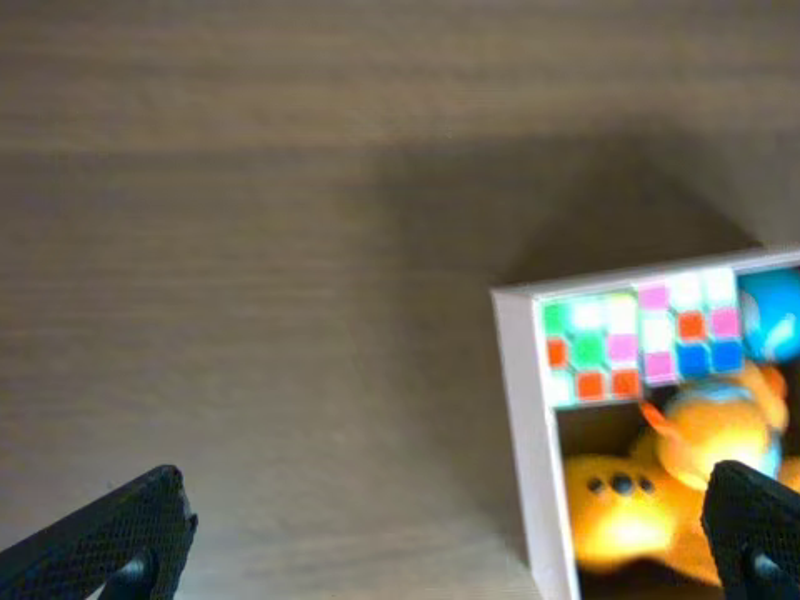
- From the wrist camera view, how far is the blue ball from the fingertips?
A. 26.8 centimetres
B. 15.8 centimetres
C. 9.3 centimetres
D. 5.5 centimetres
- A
